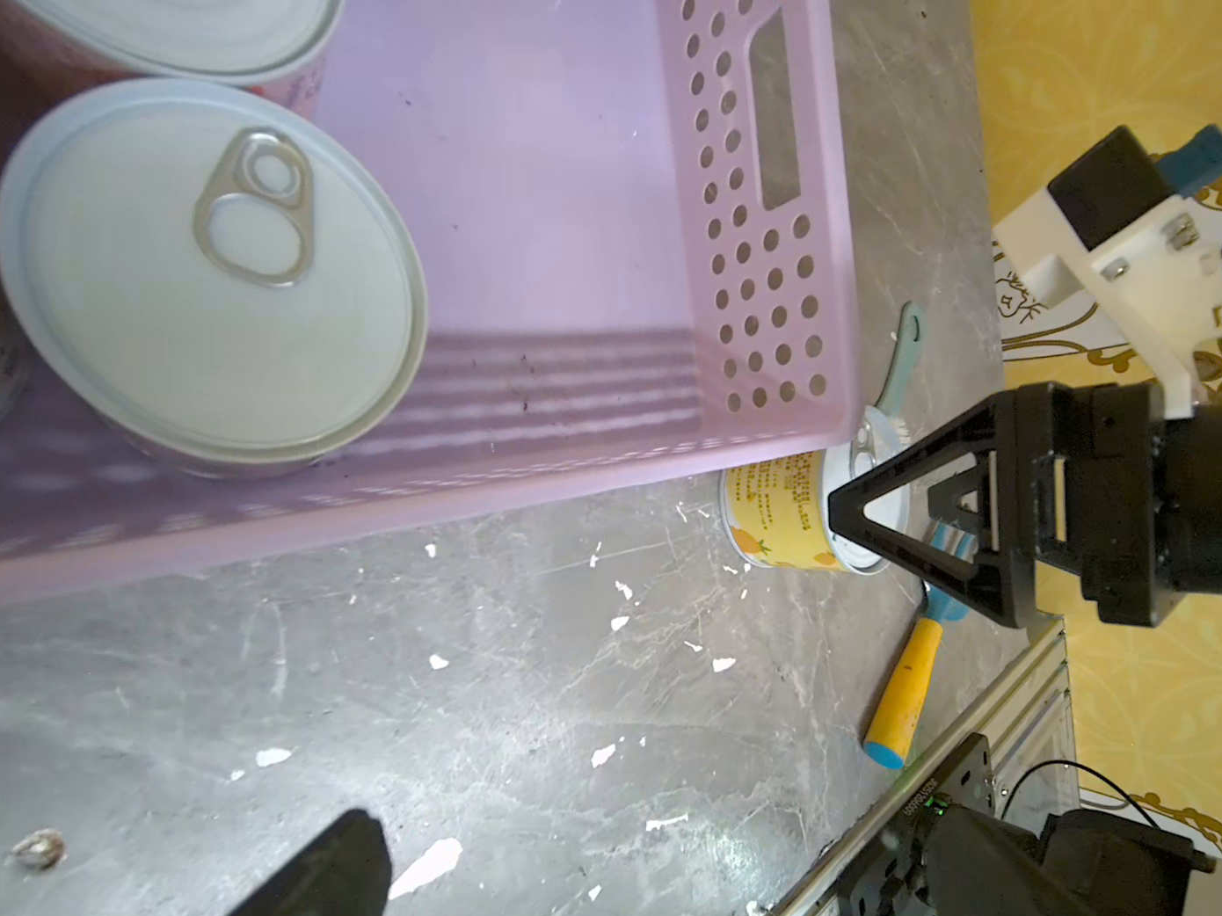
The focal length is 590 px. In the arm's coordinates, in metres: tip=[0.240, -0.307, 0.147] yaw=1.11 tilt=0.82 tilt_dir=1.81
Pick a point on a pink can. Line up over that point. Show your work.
Pink can: pixel (75, 46)
Going straight down, the gripper lands at: (392, 675)
Offset right in the picture ≈ -0.078 m
Offset up in the picture ≈ 0.137 m
Picture right, in the arm's axes = (cos(yaw), sin(yaw)) = (cos(1.11), sin(1.11)) = (0.445, 0.896)
Picture up, in the arm's axes = (-sin(yaw), cos(yaw)) = (-0.896, 0.445)
Move = offset right · picture right + offset up · picture up = -0.078 · (0.445, 0.896) + 0.137 · (-0.896, 0.445) = (-0.157, -0.009) m
Goal = tip + move = (0.240, -0.307) + (-0.157, -0.009) = (0.083, -0.316) m
Distance to move = √((-0.157)² + (-0.009)²) = 0.157 m
Already lined up (within 0.02 m)? 0.157 ≥ 0.02, so no
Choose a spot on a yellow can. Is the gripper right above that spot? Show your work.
Yellow can: pixel (778, 492)
Going straight down, the gripper lands at: (392, 675)
Offset right in the picture ≈ 0.159 m
Offset up in the picture ≈ 0.063 m
Picture right, in the arm's axes = (cos(yaw), sin(yaw)) = (cos(1.11), sin(1.11)) = (0.445, 0.896)
Picture up, in the arm's axes = (-sin(yaw), cos(yaw)) = (-0.896, 0.445)
Move = offset right · picture right + offset up · picture up = 0.159 · (0.445, 0.896) + 0.063 · (-0.896, 0.445) = (0.014, 0.170) m
Goal = tip + move = (0.240, -0.307) + (0.014, 0.170) = (0.254, -0.137) m
Distance to move = √(0.014² + 0.170²) = 0.171 m
Lined up (within 0.02 m)? 0.171 ≥ 0.02, so no
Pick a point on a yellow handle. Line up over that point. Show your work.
Yellow handle: pixel (895, 719)
Going straight down, the gripper lands at: (392, 675)
Offset right in the picture ≈ 0.302 m
Offset up in the picture ≈ -0.068 m
Picture right, in the arm's axes = (cos(yaw), sin(yaw)) = (cos(1.11), sin(1.11)) = (0.445, 0.896)
Picture up, in the arm's axes = (-sin(yaw), cos(yaw)) = (-0.896, 0.445)
Move = offset right · picture right + offset up · picture up = 0.302 · (0.445, 0.896) + (-0.068) · (-0.896, 0.445) = (0.195, 0.240) m
Goal = tip + move = (0.240, -0.307) + (0.195, 0.240) = (0.435, -0.067) m
Distance to move = √(0.195² + 0.240²) = 0.309 m
Already lined up (within 0.02 m)? 0.309 ≥ 0.02, so no
